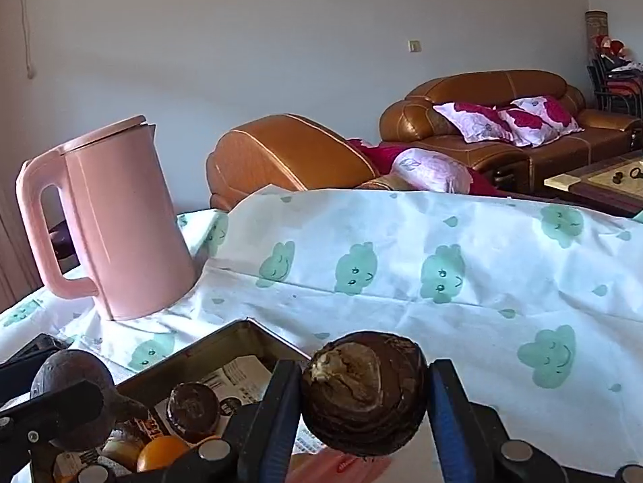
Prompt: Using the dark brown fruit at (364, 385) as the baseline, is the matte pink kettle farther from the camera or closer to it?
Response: Farther

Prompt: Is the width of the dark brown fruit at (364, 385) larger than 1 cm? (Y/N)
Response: Y

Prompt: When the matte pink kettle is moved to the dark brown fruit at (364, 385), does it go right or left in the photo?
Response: Right

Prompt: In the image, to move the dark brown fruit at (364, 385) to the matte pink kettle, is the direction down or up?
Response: Up

